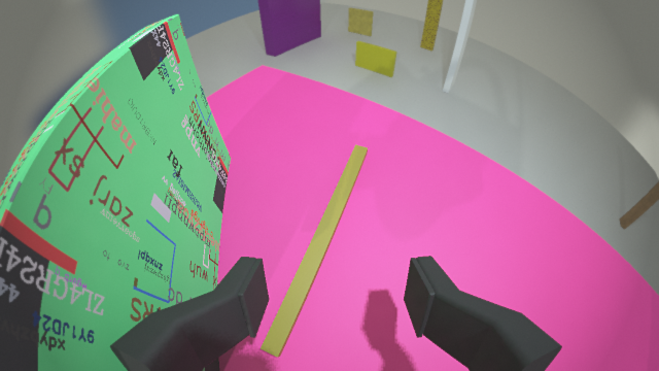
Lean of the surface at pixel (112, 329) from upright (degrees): 0°
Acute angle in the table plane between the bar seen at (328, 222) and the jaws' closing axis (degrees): 69°
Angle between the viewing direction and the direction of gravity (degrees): 37°
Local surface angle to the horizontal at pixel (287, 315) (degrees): 0°
